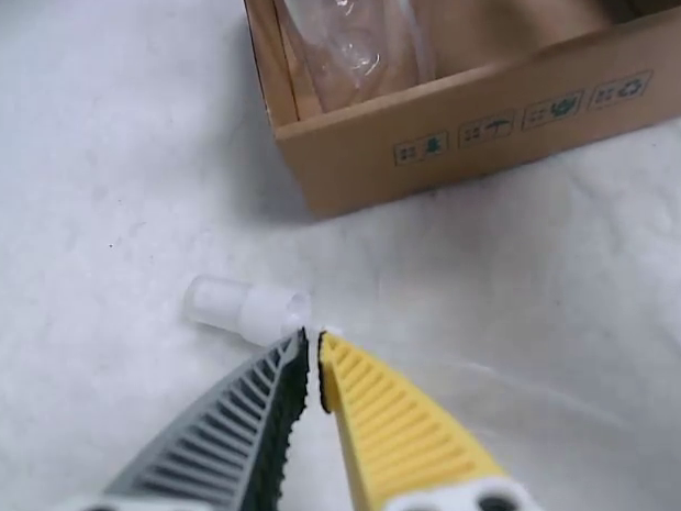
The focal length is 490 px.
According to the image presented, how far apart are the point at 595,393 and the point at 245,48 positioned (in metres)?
0.220

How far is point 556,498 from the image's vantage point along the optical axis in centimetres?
14.3

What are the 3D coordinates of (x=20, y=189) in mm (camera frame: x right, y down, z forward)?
(-155, -32, 240)

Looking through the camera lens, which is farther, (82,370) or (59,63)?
(59,63)

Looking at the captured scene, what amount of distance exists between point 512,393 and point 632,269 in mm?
60

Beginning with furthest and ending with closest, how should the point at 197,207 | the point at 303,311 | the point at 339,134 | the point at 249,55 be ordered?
the point at 249,55 → the point at 197,207 → the point at 303,311 → the point at 339,134

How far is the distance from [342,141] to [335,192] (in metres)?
0.028

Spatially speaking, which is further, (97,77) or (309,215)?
(97,77)

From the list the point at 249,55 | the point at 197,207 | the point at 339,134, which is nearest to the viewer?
the point at 339,134

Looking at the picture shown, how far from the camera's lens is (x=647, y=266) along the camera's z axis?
16.8 centimetres

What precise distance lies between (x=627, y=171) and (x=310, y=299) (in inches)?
4.99

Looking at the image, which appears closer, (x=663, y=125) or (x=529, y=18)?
(x=663, y=125)

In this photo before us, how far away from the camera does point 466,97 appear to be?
15.4cm

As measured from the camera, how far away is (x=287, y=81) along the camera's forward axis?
220mm

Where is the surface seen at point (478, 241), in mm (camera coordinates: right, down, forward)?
(51, -5, 184)

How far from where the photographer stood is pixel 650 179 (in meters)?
0.181

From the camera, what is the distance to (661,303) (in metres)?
0.162

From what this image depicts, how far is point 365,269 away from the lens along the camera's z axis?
7.36 inches

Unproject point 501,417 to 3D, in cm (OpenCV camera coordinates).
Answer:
(5.0, 5.0, 15.6)

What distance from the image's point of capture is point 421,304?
0.177m

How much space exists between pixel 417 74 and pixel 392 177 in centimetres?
6.5

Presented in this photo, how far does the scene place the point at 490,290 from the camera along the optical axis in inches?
6.87

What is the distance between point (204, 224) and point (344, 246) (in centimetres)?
6.2
